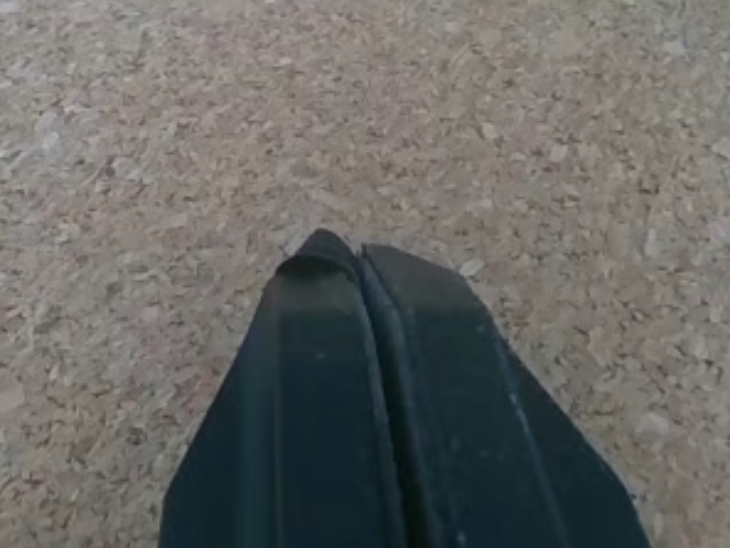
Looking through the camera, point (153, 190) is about 12.2 cm away.
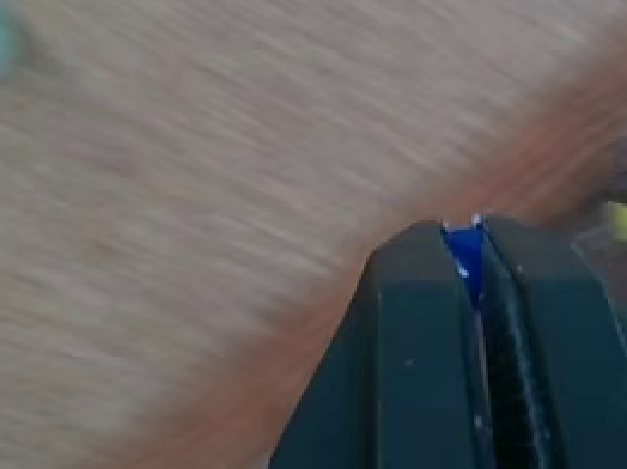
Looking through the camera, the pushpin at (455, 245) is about 9.1 cm away.
